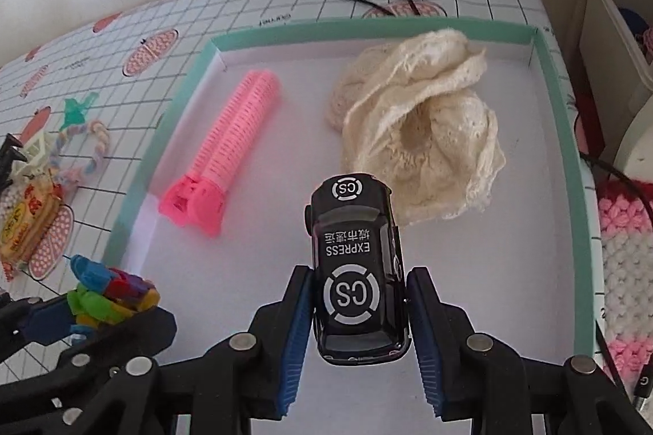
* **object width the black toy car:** 2.6 cm
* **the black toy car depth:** 9.6 cm
